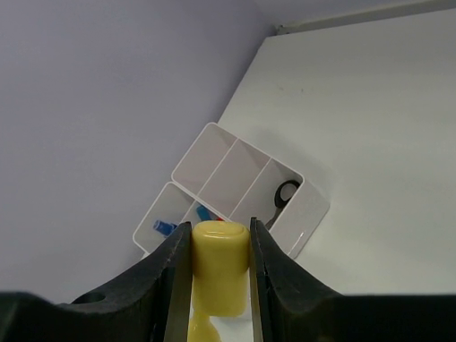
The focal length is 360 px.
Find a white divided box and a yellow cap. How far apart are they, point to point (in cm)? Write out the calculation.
White divided box: pixel (226, 175), depth ≈ 45.9 cm
Yellow cap: pixel (219, 241), depth ≈ 13.0 cm
Difference in the image plane ≈ 3.3 cm
Depth difference = 45.9 - 13.0 = 32.9 cm
Total distance = √(difference in the image plane² + depth difference²) = √(3.3² + 32.9²) = 33.1 cm
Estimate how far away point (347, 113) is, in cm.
50.3
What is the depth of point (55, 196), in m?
0.58
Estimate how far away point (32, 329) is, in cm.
3.6
